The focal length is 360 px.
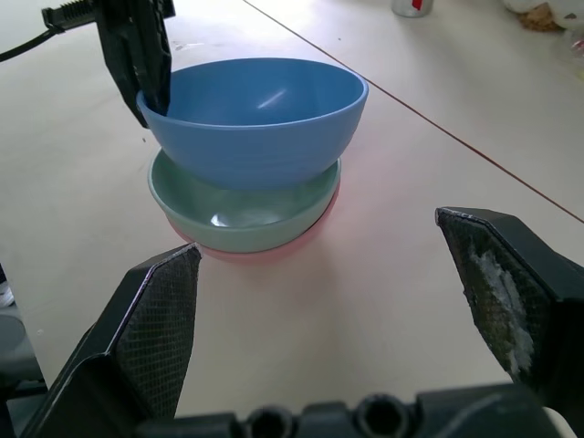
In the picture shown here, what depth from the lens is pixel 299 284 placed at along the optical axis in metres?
0.255

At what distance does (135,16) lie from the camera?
0.593 feet

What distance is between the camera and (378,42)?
1.533 ft

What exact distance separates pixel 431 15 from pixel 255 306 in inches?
19.42

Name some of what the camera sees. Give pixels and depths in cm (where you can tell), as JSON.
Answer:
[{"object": "green bowl", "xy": [246, 216], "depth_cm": 24.9}, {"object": "pink bowl", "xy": [274, 250]}]

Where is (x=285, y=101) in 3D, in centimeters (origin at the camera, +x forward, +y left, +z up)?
(26.0, 0.2, 8.5)

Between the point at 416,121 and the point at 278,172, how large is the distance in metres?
0.235

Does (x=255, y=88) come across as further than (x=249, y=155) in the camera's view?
Yes

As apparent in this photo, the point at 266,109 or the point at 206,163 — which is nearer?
the point at 206,163

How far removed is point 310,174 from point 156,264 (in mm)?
141

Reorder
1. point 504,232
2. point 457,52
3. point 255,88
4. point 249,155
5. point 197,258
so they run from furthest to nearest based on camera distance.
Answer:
point 457,52 → point 255,88 → point 249,155 → point 197,258 → point 504,232

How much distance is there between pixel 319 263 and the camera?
0.870ft

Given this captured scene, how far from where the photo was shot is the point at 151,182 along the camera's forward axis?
0.754 ft

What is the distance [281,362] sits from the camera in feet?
0.744

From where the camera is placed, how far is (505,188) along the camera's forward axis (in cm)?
31.7

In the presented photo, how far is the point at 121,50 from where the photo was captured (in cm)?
18.9

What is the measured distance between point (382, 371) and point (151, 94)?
21.5 cm

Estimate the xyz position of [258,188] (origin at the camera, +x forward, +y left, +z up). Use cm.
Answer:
(20.8, 1.7, 1.8)
